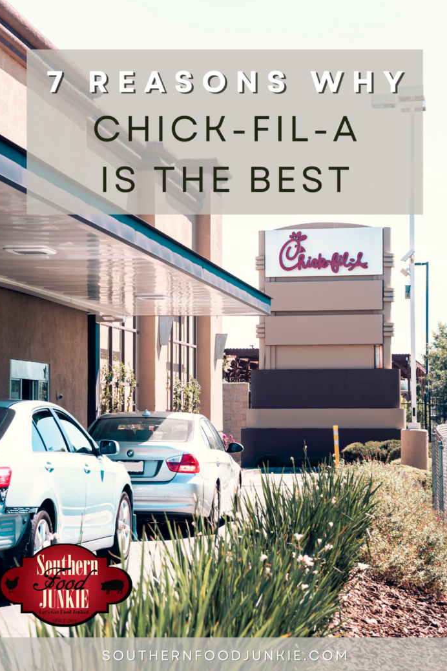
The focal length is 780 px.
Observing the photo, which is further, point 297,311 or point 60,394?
point 297,311

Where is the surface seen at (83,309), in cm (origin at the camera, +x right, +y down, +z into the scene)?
(-318, -60, 1786)

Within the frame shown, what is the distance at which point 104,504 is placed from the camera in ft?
26.8

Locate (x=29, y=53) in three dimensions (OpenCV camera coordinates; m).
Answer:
(-3.67, -5.33, 14.82)

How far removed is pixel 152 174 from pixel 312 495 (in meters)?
17.1

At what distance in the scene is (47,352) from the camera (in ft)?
53.3

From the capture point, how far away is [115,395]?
70.6 feet

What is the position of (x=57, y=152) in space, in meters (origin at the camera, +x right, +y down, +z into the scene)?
(-3.48, -3.83, 16.43)

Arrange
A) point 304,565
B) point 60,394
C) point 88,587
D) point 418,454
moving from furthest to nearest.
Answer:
point 418,454 → point 60,394 → point 304,565 → point 88,587

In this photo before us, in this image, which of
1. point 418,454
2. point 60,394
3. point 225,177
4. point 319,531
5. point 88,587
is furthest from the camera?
point 225,177

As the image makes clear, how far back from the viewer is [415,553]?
7.67m

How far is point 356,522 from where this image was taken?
715 cm

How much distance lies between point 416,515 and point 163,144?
658 inches

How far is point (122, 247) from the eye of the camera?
33.6 feet

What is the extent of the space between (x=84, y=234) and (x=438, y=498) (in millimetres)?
6419

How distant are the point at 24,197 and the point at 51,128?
882 centimetres

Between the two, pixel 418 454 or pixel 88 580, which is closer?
pixel 88 580

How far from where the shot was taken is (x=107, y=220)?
30.6 ft

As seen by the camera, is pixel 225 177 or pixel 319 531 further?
pixel 225 177

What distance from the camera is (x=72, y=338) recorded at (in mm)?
17678

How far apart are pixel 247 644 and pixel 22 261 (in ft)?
27.9

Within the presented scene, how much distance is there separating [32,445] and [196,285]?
7.19 m

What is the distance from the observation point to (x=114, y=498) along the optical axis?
849 cm
